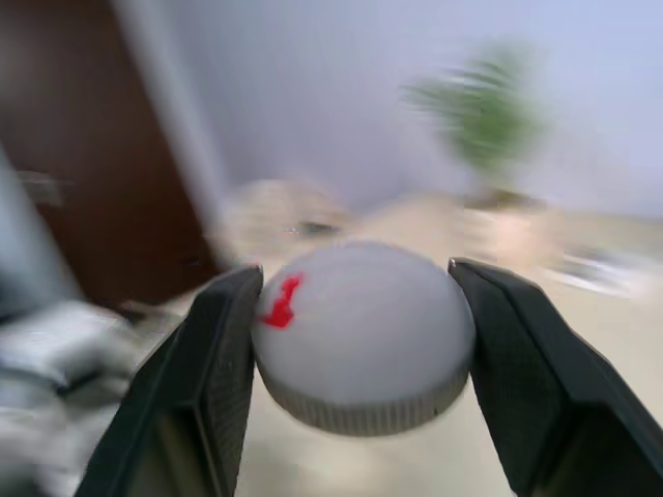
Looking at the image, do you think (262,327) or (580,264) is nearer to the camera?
(262,327)

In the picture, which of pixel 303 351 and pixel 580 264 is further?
pixel 580 264

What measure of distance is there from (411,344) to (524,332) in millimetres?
21

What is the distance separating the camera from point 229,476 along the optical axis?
0.069 m

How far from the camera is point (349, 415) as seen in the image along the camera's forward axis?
0.242ft

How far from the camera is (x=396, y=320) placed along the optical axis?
8.3cm

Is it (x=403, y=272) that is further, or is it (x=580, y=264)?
(x=580, y=264)

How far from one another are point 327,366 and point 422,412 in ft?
0.064

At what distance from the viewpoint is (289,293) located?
0.300 ft

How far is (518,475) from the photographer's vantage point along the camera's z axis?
0.224ft

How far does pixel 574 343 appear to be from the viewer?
0.064 m

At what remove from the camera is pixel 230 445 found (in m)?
0.070

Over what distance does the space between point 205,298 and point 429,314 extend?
0.147ft

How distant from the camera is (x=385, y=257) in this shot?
98 millimetres

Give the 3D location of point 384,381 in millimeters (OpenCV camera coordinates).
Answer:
(11, 25, 75)

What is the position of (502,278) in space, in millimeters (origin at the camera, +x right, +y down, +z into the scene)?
(35, 6, 81)

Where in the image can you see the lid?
(363, 335)
